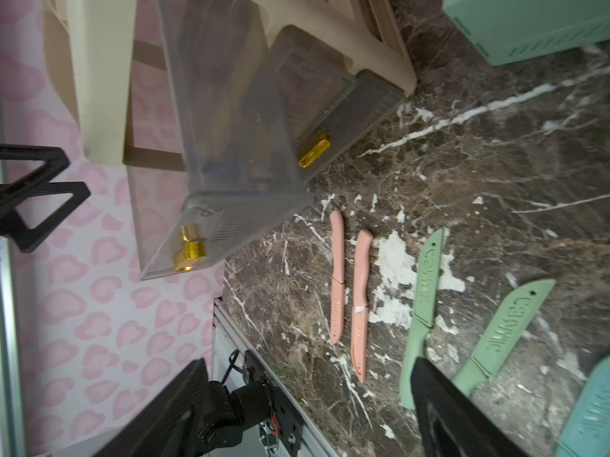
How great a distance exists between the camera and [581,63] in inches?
6.54

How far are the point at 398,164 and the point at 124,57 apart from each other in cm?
24.1

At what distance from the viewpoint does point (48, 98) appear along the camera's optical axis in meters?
0.462

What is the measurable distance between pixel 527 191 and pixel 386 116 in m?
0.138

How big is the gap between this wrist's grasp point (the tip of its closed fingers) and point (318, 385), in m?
0.330

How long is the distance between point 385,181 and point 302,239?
16.5 centimetres

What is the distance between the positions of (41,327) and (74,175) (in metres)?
0.294

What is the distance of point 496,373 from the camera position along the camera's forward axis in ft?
0.670

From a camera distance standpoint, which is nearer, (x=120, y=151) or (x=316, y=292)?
(x=120, y=151)

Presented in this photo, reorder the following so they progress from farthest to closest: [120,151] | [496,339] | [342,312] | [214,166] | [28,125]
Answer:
[28,125] → [342,312] → [120,151] → [496,339] → [214,166]

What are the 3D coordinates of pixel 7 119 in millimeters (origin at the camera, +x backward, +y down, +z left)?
(-439, -172, 505)

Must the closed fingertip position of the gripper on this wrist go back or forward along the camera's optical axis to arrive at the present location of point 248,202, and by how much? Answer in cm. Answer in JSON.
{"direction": "forward", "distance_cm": 2.3}

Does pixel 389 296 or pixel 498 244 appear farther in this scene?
pixel 389 296

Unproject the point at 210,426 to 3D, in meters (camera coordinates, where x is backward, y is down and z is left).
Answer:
(-0.383, 0.277, 0.141)

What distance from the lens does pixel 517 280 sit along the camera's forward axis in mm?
193

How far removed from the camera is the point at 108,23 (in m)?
0.146

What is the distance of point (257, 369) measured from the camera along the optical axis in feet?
1.674

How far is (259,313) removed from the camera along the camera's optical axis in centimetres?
52.0

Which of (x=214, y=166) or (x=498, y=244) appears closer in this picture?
(x=214, y=166)

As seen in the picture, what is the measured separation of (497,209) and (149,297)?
27.67 inches

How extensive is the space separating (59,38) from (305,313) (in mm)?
408

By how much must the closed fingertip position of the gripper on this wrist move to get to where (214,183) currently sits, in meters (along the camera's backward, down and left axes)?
(-0.011, -0.068, 0.039)

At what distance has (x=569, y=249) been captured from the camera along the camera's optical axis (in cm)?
17.2

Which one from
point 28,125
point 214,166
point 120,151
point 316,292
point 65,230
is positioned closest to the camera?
point 214,166

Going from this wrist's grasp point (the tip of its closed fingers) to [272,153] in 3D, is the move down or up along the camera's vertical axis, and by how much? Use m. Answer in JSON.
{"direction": "up", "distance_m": 0.087}

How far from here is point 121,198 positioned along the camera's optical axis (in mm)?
555

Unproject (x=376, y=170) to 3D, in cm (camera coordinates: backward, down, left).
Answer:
(-29.1, -6.1, -8.2)
